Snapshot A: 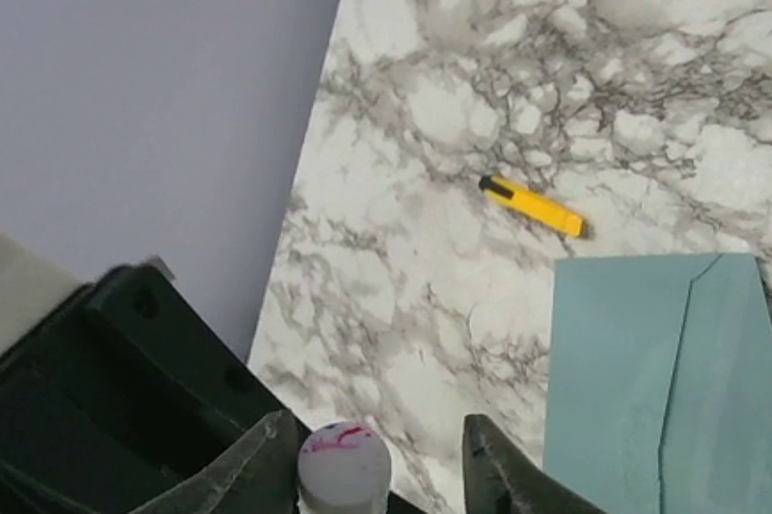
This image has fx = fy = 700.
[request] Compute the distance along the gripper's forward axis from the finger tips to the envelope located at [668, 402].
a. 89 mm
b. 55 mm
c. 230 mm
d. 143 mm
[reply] d
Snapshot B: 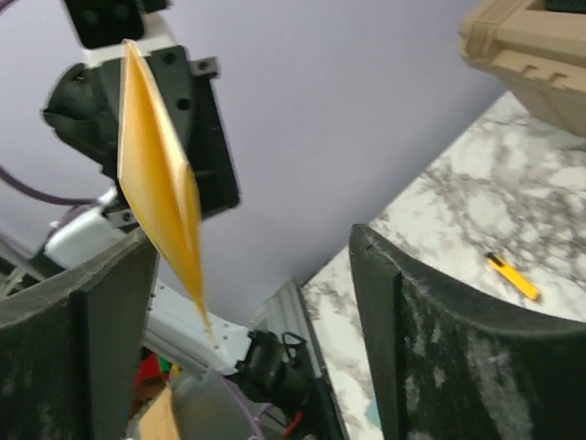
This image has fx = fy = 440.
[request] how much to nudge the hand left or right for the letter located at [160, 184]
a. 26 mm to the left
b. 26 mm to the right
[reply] a
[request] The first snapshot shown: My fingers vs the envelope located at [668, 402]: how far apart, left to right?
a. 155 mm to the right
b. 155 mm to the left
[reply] a
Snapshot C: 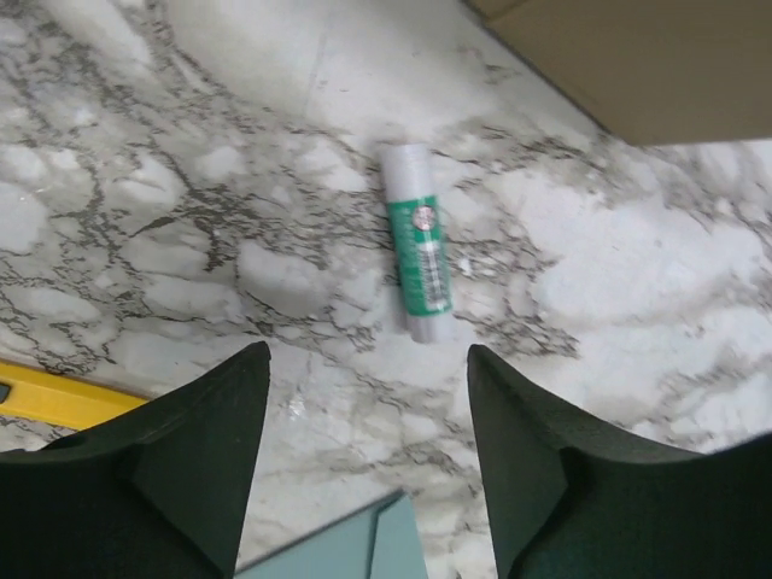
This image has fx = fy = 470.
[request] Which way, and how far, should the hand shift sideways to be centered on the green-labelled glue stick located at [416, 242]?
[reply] 17 mm to the right
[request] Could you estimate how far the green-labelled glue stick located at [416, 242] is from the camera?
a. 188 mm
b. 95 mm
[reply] a
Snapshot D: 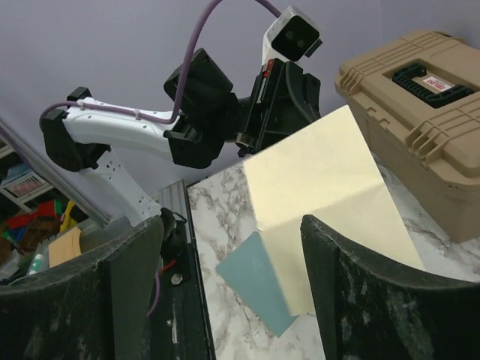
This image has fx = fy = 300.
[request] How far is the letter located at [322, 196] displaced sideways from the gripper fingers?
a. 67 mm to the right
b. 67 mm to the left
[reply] a
